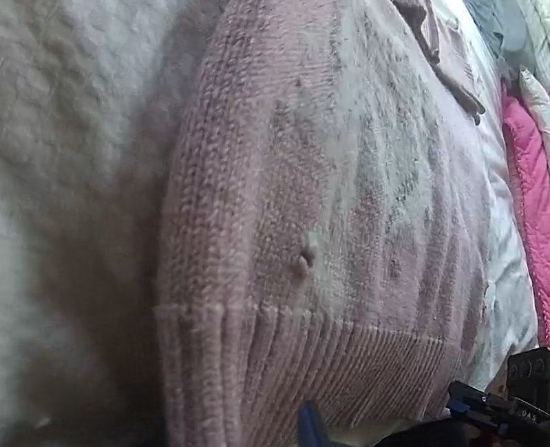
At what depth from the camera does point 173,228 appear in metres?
0.08

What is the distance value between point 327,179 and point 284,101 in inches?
1.44

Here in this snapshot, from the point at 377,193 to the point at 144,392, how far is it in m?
0.14

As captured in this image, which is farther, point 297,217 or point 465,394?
point 465,394

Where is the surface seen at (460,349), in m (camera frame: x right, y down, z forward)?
(0.180, 0.113, 0.365)

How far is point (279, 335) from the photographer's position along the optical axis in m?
0.12

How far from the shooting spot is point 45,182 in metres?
0.06

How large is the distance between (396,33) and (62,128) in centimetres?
25.2

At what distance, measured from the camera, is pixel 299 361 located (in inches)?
5.72

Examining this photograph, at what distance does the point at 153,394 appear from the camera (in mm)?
97

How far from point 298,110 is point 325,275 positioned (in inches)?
2.55

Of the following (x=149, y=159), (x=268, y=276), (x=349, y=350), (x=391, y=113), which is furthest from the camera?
(x=391, y=113)

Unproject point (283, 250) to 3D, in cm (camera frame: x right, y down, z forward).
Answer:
(0.2, 0.8, 12.2)

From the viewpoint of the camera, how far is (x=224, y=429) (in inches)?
3.39

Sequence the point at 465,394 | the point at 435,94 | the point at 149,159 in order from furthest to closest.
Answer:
the point at 465,394
the point at 435,94
the point at 149,159

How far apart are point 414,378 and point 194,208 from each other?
0.878 ft

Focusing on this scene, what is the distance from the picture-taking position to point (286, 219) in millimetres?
122

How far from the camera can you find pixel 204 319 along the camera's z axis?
8.2 cm

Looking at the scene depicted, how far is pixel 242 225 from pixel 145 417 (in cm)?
5.6

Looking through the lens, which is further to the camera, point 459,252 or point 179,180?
point 459,252

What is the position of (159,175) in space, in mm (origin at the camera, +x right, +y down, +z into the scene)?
(-24, -11, 88)

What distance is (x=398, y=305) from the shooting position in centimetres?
22.9

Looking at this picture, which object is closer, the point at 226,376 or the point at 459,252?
the point at 226,376
